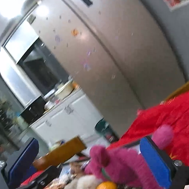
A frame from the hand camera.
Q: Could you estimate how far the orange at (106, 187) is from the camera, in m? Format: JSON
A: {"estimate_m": 0.16}
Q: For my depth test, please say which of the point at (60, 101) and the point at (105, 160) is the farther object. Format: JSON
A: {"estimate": "point at (60, 101)"}
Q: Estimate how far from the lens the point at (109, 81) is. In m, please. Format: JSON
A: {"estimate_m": 1.04}
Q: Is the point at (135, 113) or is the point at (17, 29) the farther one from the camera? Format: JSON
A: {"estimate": "point at (17, 29)"}
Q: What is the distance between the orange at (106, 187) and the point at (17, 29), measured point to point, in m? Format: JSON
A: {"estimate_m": 2.47}
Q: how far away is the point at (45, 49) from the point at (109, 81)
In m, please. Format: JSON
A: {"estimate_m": 1.41}
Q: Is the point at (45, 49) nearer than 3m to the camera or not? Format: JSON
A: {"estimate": true}
